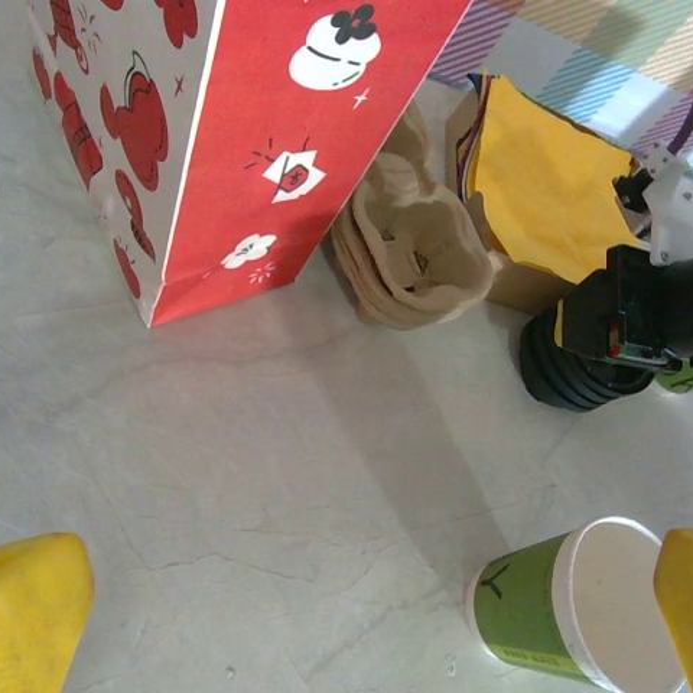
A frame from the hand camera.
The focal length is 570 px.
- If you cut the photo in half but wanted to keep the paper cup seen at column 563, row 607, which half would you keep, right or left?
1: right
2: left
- 1
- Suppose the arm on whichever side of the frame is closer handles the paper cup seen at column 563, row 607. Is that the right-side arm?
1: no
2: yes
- 2
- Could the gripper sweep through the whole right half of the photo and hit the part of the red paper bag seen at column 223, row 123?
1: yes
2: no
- 2
